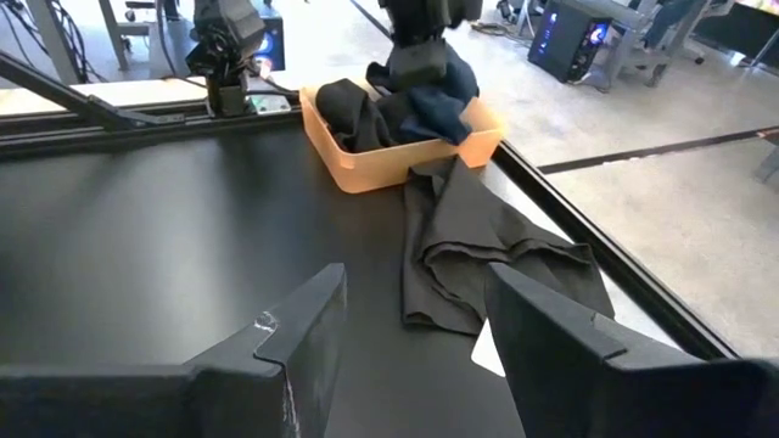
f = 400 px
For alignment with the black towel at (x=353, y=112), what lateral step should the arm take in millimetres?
Roughly 55 mm to the left for the black towel at (x=353, y=112).

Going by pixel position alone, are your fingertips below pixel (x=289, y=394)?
No.

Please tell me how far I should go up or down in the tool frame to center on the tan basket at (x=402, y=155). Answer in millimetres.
The up/down offset of the tan basket at (x=402, y=155) from the tool axis, in the gripper's frame, is 47 mm down.

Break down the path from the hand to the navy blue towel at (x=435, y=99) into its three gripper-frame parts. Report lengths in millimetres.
48 mm to the right, 18 mm up and 416 mm forward to get there.

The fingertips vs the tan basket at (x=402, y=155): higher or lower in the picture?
The fingertips are lower in the picture.

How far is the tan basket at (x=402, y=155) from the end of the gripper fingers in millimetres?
392 mm, roughly.

